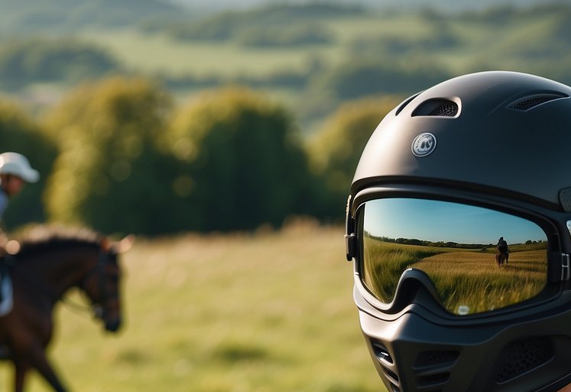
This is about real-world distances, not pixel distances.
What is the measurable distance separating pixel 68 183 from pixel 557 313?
41.2m

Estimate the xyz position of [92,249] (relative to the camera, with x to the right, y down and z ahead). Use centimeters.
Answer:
(-203, 57, 780)

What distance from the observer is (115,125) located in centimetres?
4352

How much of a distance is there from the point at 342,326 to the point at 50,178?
127ft

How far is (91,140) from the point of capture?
4219 cm

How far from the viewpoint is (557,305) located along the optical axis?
5.65 ft

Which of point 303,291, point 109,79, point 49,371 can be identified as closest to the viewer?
point 49,371

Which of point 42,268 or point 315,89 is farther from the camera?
point 315,89

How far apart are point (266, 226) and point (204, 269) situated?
89.2 feet

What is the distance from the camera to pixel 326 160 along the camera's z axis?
55058 millimetres

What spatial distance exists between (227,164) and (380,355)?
43.4 meters

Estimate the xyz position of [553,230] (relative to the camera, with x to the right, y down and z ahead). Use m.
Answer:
(0.61, 0.08, 1.73)

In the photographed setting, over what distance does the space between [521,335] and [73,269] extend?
6.66 meters

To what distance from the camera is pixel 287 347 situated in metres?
9.63

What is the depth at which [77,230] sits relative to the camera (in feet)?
26.4

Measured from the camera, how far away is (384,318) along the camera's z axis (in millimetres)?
1802

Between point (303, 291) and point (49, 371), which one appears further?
point (303, 291)

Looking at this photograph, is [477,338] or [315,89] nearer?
[477,338]

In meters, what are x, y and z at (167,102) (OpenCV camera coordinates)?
(-7.47, -5.93, 47.58)

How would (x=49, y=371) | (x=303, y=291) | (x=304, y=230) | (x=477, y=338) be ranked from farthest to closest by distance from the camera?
1. (x=304, y=230)
2. (x=303, y=291)
3. (x=49, y=371)
4. (x=477, y=338)

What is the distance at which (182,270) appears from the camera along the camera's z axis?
14.5 meters

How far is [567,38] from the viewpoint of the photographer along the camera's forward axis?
69.8 m

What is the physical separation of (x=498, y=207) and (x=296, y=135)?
157 feet
